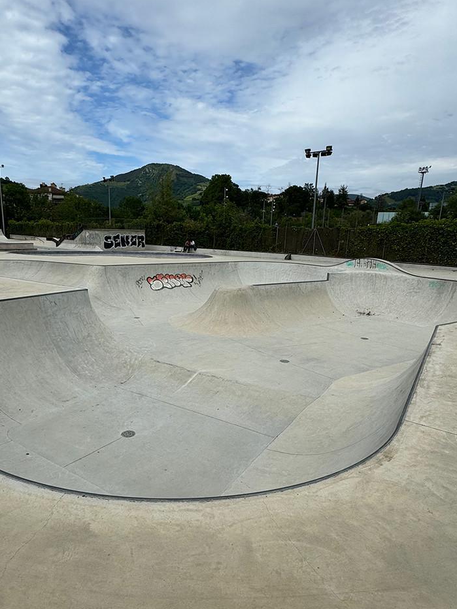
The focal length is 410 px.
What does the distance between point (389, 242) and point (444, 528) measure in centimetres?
2782

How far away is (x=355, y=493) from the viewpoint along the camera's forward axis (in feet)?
10.0

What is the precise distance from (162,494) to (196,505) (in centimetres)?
225

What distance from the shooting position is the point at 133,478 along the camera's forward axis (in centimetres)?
518

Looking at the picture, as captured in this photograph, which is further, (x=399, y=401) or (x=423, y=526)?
(x=399, y=401)

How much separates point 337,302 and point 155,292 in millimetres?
7872

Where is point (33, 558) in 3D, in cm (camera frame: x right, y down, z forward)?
(-114, 148, 222)

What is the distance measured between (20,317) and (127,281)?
8827 millimetres

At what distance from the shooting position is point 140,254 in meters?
29.8

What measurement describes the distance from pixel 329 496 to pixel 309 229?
104 feet

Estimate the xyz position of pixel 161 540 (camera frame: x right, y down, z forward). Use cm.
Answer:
(-43, 149, 248)

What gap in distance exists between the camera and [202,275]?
819 inches

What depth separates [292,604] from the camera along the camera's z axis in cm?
206

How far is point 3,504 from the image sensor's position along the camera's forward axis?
2.67 meters

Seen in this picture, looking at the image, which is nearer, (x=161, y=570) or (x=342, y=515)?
(x=161, y=570)

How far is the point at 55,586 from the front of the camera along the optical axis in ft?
6.69

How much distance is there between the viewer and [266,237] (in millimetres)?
35833

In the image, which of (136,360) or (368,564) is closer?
(368,564)

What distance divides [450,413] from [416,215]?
74939 millimetres

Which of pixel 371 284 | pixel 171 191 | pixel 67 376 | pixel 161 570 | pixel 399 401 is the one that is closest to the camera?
pixel 161 570

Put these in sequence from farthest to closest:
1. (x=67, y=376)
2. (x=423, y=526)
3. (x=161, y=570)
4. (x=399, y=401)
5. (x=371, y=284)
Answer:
(x=371, y=284)
(x=67, y=376)
(x=399, y=401)
(x=423, y=526)
(x=161, y=570)

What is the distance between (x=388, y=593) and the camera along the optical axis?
2.17m

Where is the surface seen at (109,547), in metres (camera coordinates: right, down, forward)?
(-0.73, 1.49, 2.37)
